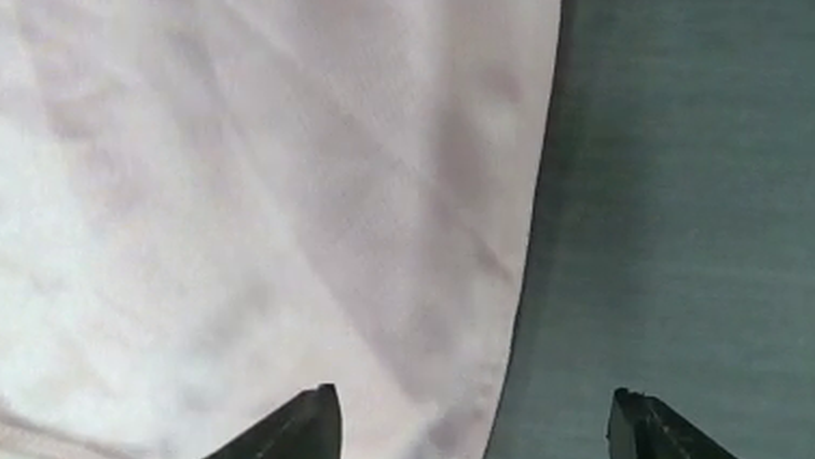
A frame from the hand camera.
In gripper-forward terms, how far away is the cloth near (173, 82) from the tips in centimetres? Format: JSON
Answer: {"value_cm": 9.9}
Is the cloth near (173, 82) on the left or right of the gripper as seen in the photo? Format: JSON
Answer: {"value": "left"}
